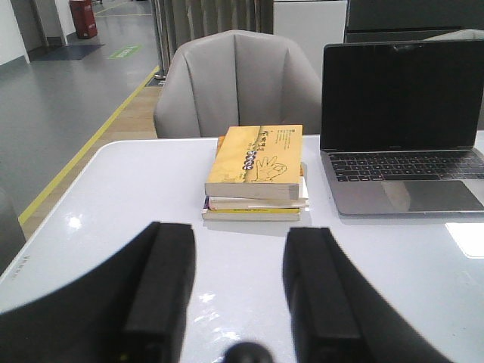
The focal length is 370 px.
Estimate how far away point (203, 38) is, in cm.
108.6
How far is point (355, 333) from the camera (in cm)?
7.1
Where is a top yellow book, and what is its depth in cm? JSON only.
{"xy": [255, 165], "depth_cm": 60.5}
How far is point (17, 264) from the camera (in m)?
0.524
